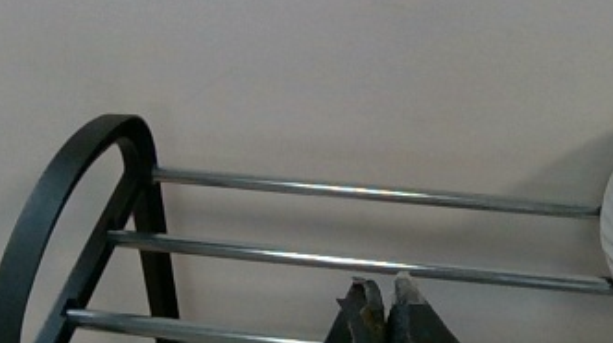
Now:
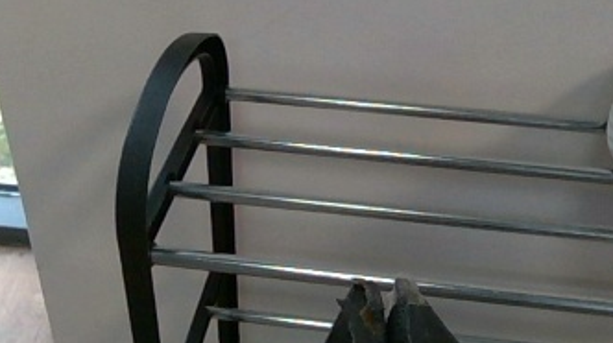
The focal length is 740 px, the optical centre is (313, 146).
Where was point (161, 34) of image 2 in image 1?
[80, 104]
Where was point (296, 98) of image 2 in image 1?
[236, 179]
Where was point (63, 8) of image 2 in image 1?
out of view
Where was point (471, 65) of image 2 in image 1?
[441, 135]
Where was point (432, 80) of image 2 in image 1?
[397, 151]
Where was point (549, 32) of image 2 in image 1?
[531, 98]
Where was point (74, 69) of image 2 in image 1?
out of view
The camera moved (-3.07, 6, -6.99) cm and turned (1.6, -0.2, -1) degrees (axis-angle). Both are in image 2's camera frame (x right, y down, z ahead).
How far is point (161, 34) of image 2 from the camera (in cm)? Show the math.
Same point in image 1: (80, 104)
Lens distortion: small
Corrected for the turn = (80, 104) rotated by (-1.6, 0.2, 1) degrees = (84, 121)
Parallax in y = 121 - 34 = 87 px
Pixels from centre = 121 - 146 = -25 px
Depth = (focal length · move down - pixels from centre · move ahead) / parallax = (740 · 6 - (-25) · (-6.99)) / 87 = (4440 - 174.75) / 87 = 4265.25 / 87 = 49.0 cm
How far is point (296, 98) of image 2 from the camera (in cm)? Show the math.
Same point in image 1: (236, 179)
Lens distortion: small
Corrected for the turn = (236, 179) rotated by (-1.6, 0.2, 1) degrees = (238, 198)
Parallax in y = 198 - 98 = 100 px
Pixels from centre = 198 - 146 = 52 px
Depth = (focal length · move down - pixels from centre · move ahead) / parallax = (740 · 6 - 52 · (-6.99)) / 100 = (4440 - (-363.48)) / 100 = 4803.48 / 100 = 48.0 cm
